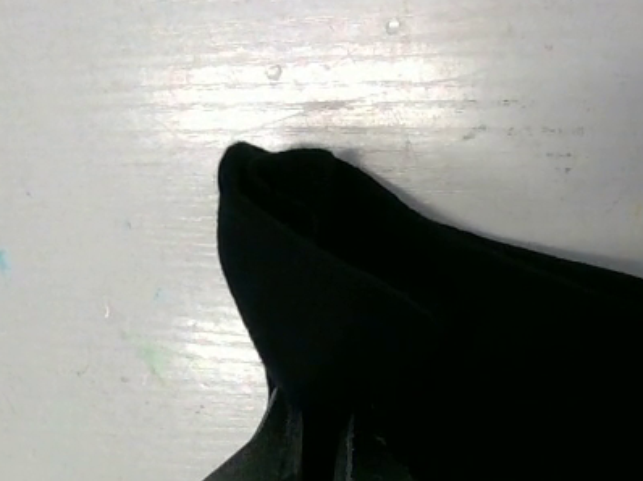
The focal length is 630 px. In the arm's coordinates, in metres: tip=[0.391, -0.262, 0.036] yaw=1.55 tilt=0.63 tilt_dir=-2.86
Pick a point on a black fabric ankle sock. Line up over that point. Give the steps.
Black fabric ankle sock: at (533, 383)
Spot straight below the gripper: (357, 368)
Offset right in the image: about 0.046 m
Offset up in the image: about 0.005 m, after correcting for the viewing angle (in raw pixels, the point is below the landing spot)
Image right, in the arm's axes = (cos(yaw), sin(yaw)) = (cos(1.55), sin(1.55)) = (0.021, 1.000)
Image up, in the arm's axes = (-sin(yaw), cos(yaw)) = (-1.000, 0.021)
Move = offset right * image right + offset up * image up = 0.046 * (0.021, 1.000) + 0.005 * (-1.000, 0.021) = (-0.004, 0.046) m
New position = tip + move = (0.391, -0.262) + (-0.004, 0.046) = (0.387, -0.216) m
Length of the move = sqrt((-0.004)^2 + 0.046^2) = 0.046 m
Already lined up (within 0.02 m)? 0.046 >= 0.02, so no
